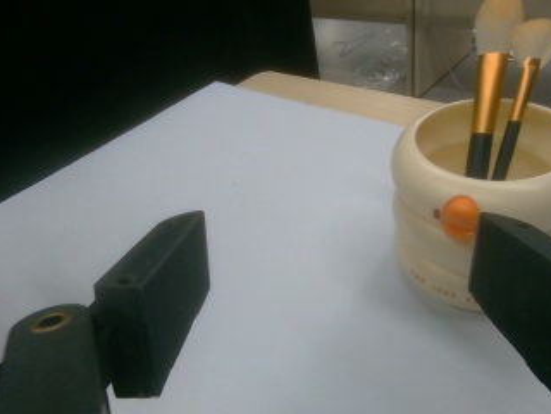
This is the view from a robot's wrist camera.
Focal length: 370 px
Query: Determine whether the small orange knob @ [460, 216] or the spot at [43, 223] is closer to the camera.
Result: The small orange knob @ [460, 216].
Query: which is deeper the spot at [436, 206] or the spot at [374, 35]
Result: the spot at [374, 35]
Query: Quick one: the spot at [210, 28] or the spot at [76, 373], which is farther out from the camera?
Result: The spot at [210, 28], it's more distant.
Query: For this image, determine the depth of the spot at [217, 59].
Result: Estimated at 128 cm.
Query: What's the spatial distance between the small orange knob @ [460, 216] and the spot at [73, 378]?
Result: Straight line: 16 cm.
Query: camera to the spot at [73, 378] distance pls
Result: Close to 5 cm.
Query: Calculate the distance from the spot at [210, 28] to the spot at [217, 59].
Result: It's about 10 cm.
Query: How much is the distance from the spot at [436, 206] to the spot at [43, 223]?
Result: Close to 39 cm.
